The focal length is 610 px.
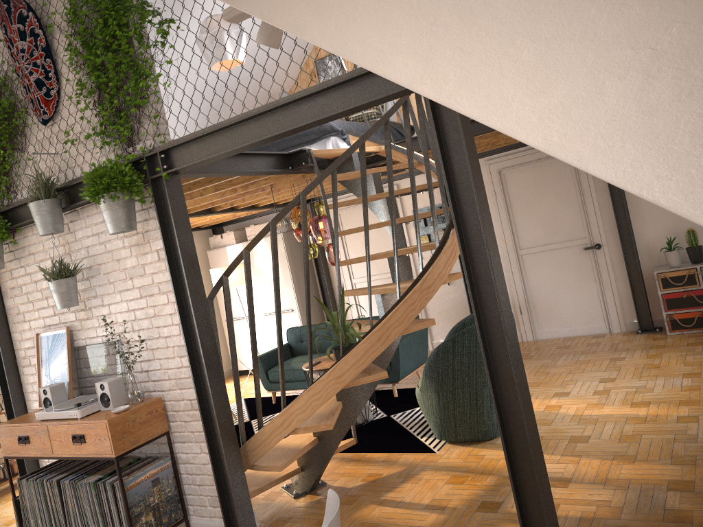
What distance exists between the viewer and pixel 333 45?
3.20ft

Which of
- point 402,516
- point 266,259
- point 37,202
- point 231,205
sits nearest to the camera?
point 402,516

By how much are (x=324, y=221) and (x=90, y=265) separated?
2.26m

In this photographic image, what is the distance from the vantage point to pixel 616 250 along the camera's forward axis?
6952 millimetres

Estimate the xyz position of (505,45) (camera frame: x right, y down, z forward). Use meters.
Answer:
(0.21, -0.26, 0.84)

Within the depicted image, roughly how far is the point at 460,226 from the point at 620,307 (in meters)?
4.97

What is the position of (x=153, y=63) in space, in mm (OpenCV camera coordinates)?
(-1222, -1075, 3752)

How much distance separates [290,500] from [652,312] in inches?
185

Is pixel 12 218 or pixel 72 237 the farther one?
pixel 12 218

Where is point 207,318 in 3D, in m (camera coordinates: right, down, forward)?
(-0.90, 0.51, 3.80)

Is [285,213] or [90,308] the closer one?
[285,213]

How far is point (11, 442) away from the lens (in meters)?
4.26

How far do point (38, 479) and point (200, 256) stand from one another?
5.57 meters

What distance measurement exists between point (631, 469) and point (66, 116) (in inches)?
172

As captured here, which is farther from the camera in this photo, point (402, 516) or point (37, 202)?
point (37, 202)

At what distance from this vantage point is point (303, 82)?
880 cm

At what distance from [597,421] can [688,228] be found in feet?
9.48

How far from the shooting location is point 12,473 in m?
6.17

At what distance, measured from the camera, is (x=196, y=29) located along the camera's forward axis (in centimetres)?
684

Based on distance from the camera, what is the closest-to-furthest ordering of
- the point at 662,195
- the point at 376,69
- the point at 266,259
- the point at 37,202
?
the point at 662,195, the point at 376,69, the point at 37,202, the point at 266,259

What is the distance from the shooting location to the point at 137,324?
13.6 ft

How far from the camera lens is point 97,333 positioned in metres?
4.37

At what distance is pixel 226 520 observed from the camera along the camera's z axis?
3.80 m
